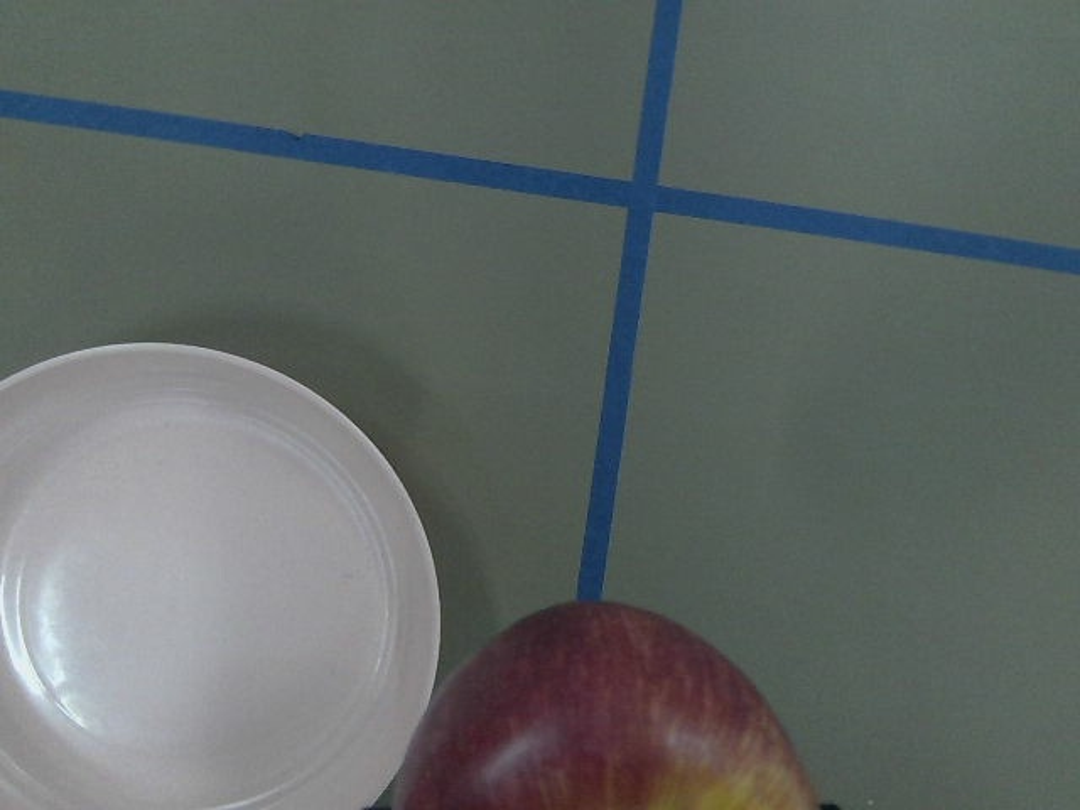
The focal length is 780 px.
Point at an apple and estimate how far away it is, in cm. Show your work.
Location: (598, 707)
Opposite edges: (429, 705), (768, 705)
Apparent size = 768 - 429 = 339 px
Actual size ≈ 7.1 cm
Distance = focal length * actual size / apparent size = 780 * 7.1 / 339 = 16.3 cm
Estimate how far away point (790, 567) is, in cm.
32.3
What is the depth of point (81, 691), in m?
0.304
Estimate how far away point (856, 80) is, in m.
0.311
